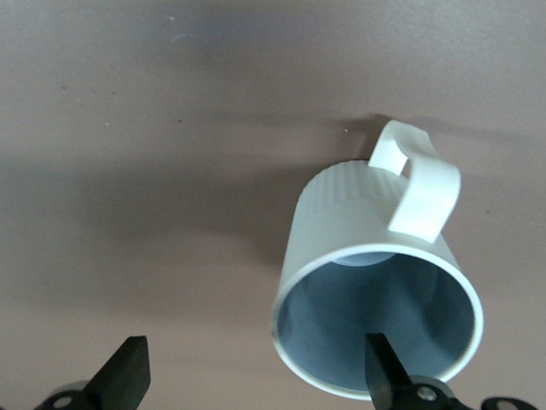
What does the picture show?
A white mug with a handle lies on its side on a brownish surface, with two black gripper fingers at the bottom edge of the view.
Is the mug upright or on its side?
The mug is lying on its side.
Looking at this photo, would you say the cup at (x=356, y=232) is nearer to the camera than point (x=156, y=254)? Yes or no?
Yes
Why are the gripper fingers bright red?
The gripper fingers aren't red; they are black.
